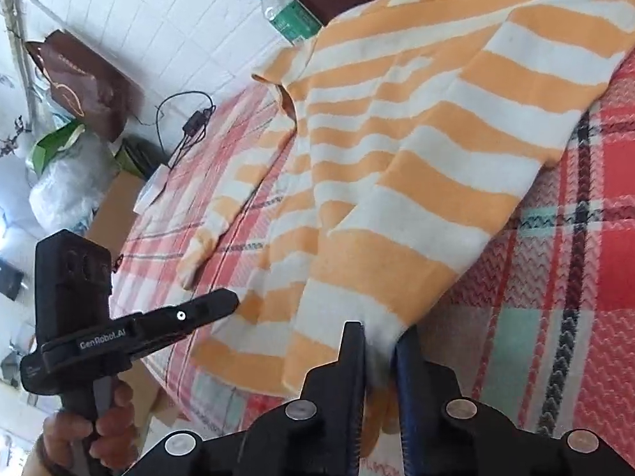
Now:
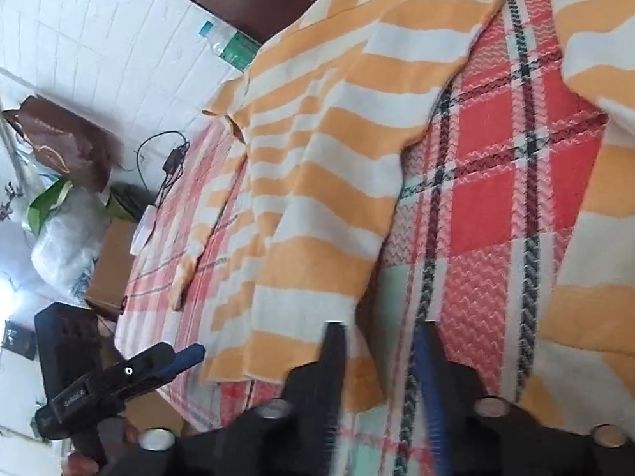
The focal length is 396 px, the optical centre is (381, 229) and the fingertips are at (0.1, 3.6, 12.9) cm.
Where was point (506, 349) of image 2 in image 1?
out of view
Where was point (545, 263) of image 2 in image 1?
out of view
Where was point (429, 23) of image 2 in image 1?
[563, 36]
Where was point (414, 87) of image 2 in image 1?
[543, 102]
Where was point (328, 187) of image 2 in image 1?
[435, 192]
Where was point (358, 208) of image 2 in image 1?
[472, 226]
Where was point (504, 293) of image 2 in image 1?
out of view
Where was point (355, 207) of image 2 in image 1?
[467, 223]
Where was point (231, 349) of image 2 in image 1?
[266, 357]
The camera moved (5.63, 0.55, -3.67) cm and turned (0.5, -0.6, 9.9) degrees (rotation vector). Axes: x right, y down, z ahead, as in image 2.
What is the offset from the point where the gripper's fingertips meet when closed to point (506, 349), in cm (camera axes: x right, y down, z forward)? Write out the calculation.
Match in image 1: out of view, so can't triangulate
Depth by eye: about 12.5 cm
Right of the camera: about 4.2 cm
Down from the camera: about 4.1 cm
Offset = (right, down, depth) - fingertips = (4.2, 4.1, 12.5) - (0.1, 3.6, 12.9) = (4.1, 0.5, -0.4) cm
Between the fingers? maybe
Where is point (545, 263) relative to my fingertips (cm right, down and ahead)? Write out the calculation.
Match in image 1: out of view, so can't triangulate
Depth by eye: about 12.8 cm
Right of the camera: about 5.7 cm
Down from the camera: about 1.2 cm
Offset = (right, down, depth) - fingertips = (5.7, 1.2, 12.8) - (0.1, 3.6, 12.9) = (5.6, -2.4, -0.1) cm
Between the fingers? no
